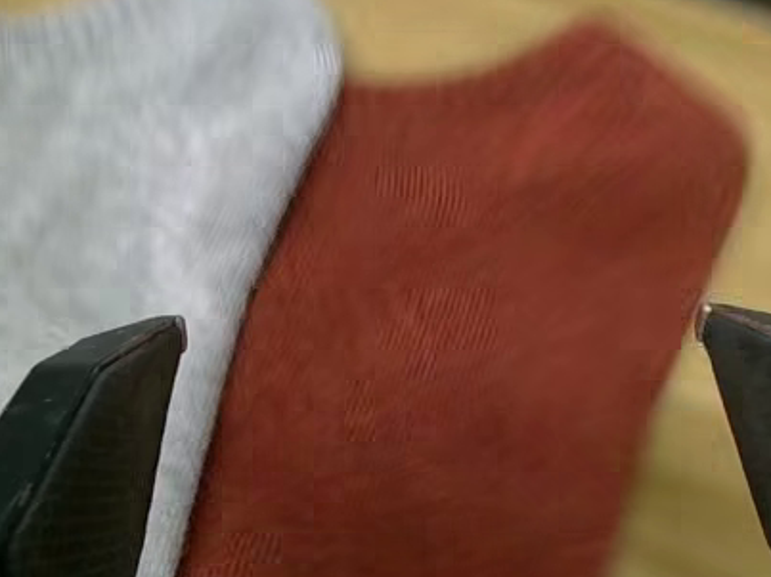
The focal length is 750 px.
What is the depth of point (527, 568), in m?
0.140
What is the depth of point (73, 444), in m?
0.070
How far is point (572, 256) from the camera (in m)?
0.167
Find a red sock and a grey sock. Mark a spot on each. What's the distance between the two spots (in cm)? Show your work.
Red sock: at (452, 375), depth ~ 15.5 cm
Grey sock: at (88, 237), depth ~ 16.1 cm
Offset in the image plane ~ 8.3 cm
Depth offset = 16.1 - 15.5 = 0.6 cm
Total distance = sqrt(offset in the image plane**2 + depth offset**2) = sqrt(8.3**2 + 0.6**2) = 8.3 cm
